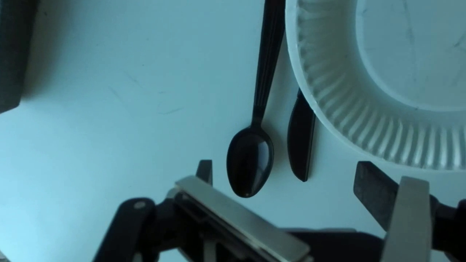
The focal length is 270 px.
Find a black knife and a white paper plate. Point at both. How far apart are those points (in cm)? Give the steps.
Black knife: pixel (301, 142), depth ≈ 20.5 cm
White paper plate: pixel (327, 87), depth ≈ 17.4 cm
Difference in the image plane ≈ 3.8 cm
Depth difference = 20.5 - 17.4 = 3.1 cm
Straight-line distance = sqrt(difference in the image plane^2 + depth difference^2) = sqrt(3.8^2 + 3.1^2) = 4.9 cm
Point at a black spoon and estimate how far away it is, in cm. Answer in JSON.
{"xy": [250, 162], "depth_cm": 20.7}
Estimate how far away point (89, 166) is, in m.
0.24
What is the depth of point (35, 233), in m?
0.29
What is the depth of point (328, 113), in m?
0.18
